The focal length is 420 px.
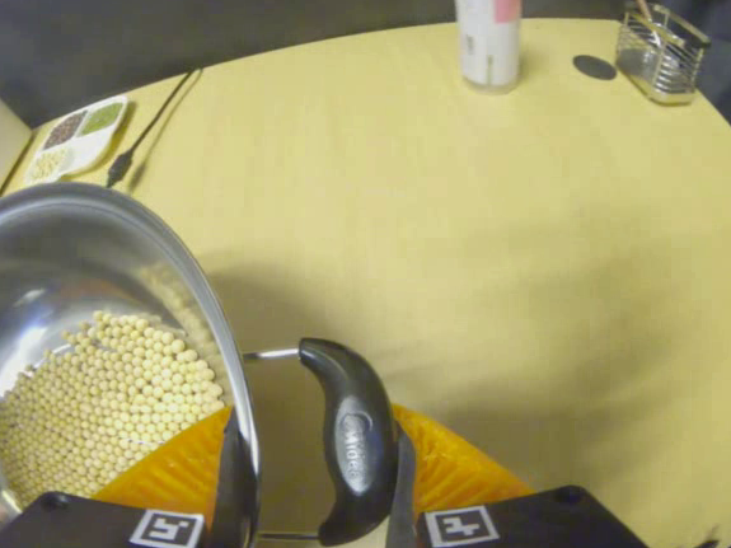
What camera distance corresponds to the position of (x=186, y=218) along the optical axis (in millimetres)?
345

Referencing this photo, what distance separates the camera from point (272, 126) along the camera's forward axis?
15.35 inches

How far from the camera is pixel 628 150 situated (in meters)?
0.31

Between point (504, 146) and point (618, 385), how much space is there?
0.791ft

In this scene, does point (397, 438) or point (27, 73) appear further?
point (27, 73)

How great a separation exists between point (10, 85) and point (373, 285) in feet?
2.08

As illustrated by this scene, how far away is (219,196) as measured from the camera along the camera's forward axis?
35.2 cm

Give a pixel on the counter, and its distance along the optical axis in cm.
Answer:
(509, 253), 28.6 cm

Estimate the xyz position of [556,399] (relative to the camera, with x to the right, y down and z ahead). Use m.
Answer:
(0.124, 0.092, 0.231)

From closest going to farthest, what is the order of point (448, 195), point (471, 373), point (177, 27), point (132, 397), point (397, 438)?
1. point (397, 438)
2. point (132, 397)
3. point (471, 373)
4. point (448, 195)
5. point (177, 27)

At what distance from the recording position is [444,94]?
378 mm

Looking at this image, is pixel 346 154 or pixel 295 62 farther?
pixel 295 62

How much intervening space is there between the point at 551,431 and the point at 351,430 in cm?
17.9

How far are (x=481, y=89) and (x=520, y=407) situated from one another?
1.090 feet

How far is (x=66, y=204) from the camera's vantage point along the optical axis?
0.15 meters

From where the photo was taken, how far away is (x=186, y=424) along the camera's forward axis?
0.17 metres

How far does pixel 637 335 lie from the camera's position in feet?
0.79

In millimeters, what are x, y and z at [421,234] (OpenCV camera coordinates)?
(42, -33, 304)
